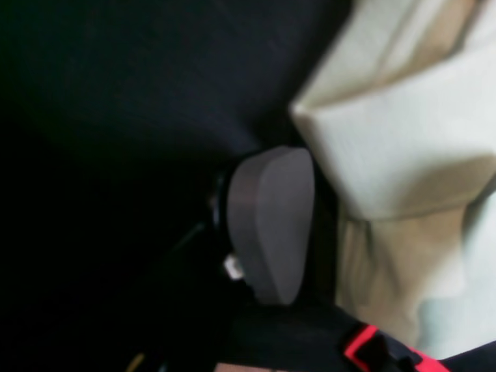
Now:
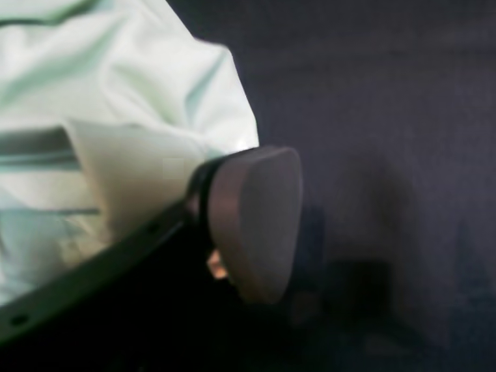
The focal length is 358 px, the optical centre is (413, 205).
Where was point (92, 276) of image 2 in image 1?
on the gripper
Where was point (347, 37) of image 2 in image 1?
out of view
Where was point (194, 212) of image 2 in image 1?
on the gripper
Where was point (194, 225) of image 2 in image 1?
on the gripper
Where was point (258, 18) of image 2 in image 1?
out of view
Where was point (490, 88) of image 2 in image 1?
out of view
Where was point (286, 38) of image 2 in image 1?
out of view
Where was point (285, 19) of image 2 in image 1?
out of view
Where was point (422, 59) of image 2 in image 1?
out of view
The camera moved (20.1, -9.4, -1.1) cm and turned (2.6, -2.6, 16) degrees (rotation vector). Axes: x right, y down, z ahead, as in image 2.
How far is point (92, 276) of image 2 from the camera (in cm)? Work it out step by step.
Match in image 1: it moves with the camera, so can't triangulate
Estimated depth ≈ 5.5 cm
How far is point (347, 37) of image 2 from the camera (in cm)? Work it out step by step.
Match in image 1: out of view, so can't triangulate
Estimated depth ≈ 19.1 cm
